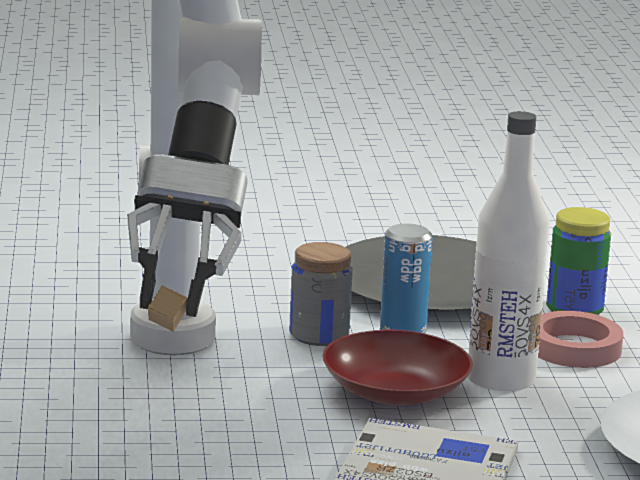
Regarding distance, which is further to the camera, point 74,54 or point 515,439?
point 74,54

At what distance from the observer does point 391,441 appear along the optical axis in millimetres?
2099

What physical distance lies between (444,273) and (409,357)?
0.288 metres

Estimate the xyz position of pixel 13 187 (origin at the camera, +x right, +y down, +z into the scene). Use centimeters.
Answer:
(-41.3, -7.1, 280.0)

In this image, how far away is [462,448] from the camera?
2091 mm

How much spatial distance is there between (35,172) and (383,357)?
2.519 feet

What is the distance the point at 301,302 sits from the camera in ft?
7.637

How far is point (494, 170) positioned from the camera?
2954 mm

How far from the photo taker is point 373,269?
2.557 metres

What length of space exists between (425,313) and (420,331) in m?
0.021

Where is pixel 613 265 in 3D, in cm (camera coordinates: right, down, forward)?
(37.1, 3.2, 262.2)

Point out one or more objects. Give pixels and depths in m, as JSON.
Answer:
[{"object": "can", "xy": [406, 278], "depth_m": 2.315}]

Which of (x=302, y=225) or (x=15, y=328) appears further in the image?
(x=302, y=225)

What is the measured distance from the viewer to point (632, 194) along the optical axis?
288.2 cm

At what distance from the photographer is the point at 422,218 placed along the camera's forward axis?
9.036ft

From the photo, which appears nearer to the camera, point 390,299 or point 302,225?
point 390,299

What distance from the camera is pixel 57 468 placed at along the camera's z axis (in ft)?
6.683

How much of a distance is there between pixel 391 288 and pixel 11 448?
1.601ft
